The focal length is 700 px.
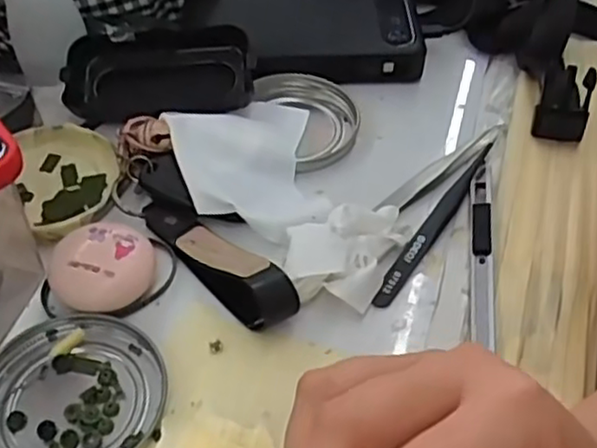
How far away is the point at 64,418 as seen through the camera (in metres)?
0.296

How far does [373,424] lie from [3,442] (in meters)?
0.187

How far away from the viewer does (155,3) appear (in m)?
0.458

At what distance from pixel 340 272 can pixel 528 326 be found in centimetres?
9.4

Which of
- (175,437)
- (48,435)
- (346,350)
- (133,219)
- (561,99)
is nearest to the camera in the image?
(175,437)

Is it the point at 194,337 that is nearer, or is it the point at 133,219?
the point at 194,337

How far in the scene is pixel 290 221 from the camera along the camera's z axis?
14.12 inches

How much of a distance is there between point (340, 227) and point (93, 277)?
120 millimetres

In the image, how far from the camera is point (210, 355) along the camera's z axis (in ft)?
1.049

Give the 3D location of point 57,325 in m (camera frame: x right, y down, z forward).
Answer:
(-0.112, 0.047, 0.324)

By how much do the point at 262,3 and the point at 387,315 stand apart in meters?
0.242

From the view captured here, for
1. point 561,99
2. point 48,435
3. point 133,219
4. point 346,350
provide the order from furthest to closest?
point 561,99
point 133,219
point 346,350
point 48,435

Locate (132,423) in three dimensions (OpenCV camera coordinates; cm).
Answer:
(-7.1, 8.5, 29.6)

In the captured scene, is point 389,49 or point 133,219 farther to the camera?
point 389,49

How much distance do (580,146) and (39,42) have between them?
329mm

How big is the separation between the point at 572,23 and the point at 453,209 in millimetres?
196

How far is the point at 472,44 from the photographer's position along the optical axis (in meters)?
0.481

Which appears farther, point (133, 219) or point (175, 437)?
point (133, 219)

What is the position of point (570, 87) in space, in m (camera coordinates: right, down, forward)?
(0.159, -0.079, 0.405)

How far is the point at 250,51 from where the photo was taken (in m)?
0.425

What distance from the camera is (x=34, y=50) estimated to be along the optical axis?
429 millimetres

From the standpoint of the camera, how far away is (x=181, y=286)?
0.348 m

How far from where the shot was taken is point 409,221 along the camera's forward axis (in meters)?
0.366
